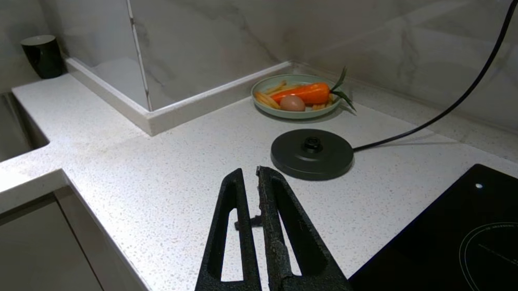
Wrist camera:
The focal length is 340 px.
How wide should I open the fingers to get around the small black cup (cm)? 8.6 centimetres
